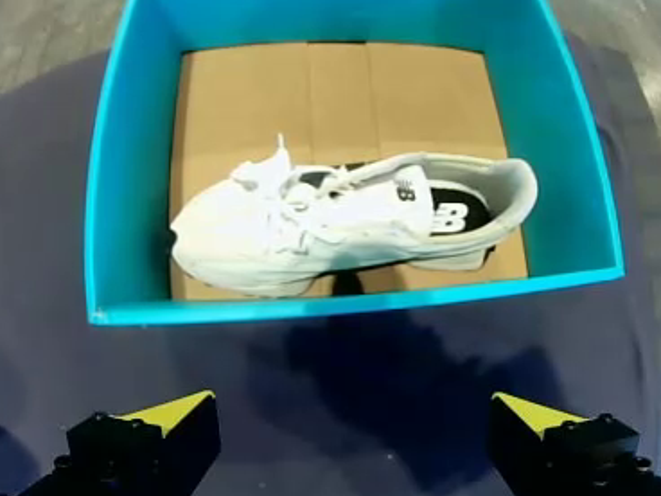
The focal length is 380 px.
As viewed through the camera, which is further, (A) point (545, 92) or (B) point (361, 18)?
(B) point (361, 18)

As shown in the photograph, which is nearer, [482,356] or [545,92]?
[545,92]

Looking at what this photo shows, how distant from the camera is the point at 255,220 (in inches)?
10.62

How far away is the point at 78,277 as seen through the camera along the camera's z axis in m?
0.34

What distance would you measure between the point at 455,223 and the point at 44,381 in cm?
46.2

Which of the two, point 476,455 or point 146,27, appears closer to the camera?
point 146,27

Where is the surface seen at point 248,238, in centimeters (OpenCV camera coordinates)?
(-5.9, -0.7, 27.1)

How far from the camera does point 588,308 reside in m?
0.35

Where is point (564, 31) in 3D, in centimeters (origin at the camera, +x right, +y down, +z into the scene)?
(34.3, -33.1, 41.8)

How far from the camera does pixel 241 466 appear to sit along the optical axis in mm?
315

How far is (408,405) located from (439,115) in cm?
29.5

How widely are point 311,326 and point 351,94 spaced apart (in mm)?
236

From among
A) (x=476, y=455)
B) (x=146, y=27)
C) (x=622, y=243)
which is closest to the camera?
(x=146, y=27)

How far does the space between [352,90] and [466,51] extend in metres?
0.15

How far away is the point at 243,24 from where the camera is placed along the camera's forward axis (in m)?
0.34

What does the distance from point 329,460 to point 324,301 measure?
207 mm

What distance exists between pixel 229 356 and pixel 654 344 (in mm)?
523

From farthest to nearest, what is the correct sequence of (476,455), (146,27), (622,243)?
1. (622,243)
2. (476,455)
3. (146,27)

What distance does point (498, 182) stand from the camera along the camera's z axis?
27.3cm

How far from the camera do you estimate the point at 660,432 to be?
1.092 feet

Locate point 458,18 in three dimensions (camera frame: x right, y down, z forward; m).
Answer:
(0.132, -0.247, 0.334)

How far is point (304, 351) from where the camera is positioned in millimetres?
335

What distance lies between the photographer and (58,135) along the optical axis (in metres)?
0.36
